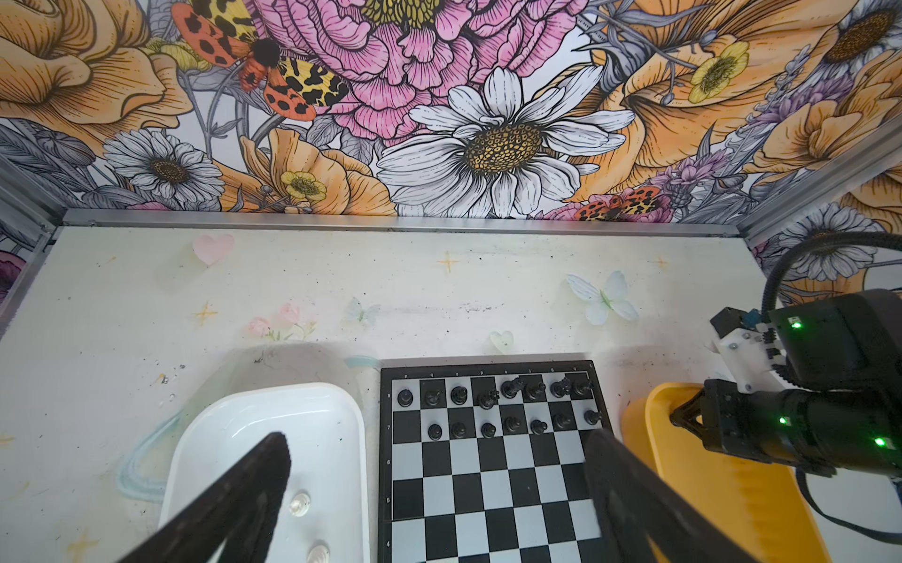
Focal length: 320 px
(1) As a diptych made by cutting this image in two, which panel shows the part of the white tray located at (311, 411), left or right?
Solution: left
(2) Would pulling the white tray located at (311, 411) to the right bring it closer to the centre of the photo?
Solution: yes
